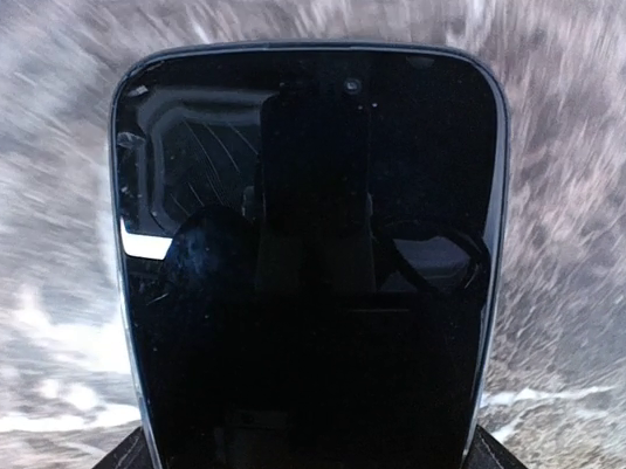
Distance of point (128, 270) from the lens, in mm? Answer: 81 millimeters
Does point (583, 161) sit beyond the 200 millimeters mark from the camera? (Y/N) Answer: N
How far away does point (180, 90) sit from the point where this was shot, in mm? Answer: 80 millimeters
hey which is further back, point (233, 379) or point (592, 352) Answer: point (592, 352)
